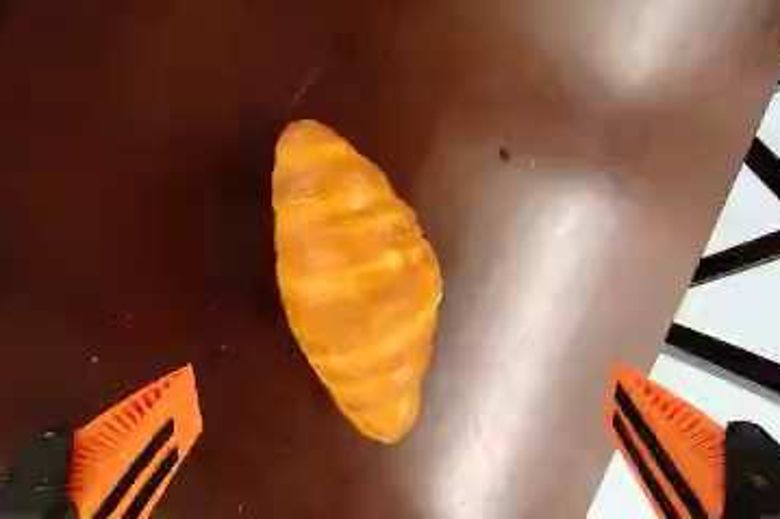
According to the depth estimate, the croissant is 20 cm from the camera.
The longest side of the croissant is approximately 13 cm.
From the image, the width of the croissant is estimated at 7 cm.
